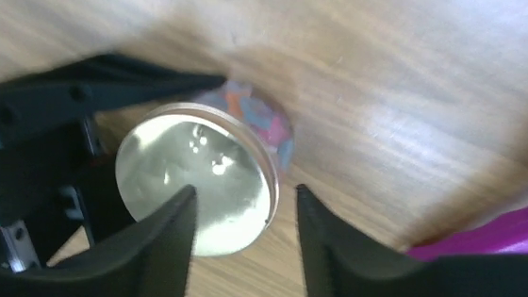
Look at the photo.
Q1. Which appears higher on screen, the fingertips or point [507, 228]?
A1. the fingertips

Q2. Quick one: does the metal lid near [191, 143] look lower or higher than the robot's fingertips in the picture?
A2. higher

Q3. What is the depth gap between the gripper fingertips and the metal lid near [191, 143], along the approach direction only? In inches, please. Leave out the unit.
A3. 1.2

